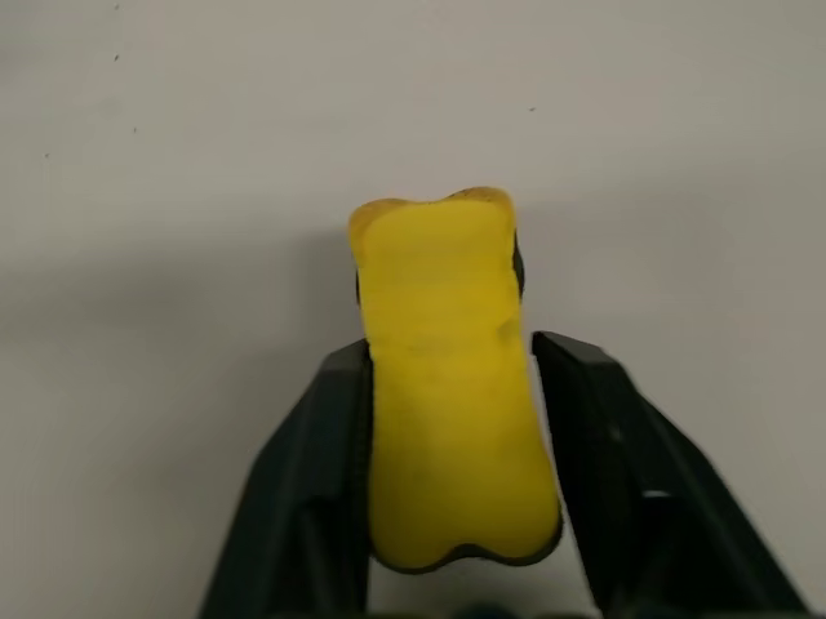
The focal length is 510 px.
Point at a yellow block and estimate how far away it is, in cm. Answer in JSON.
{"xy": [462, 486], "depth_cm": 7.9}
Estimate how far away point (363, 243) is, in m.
0.097
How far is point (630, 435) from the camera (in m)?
0.067
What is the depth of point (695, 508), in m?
0.062
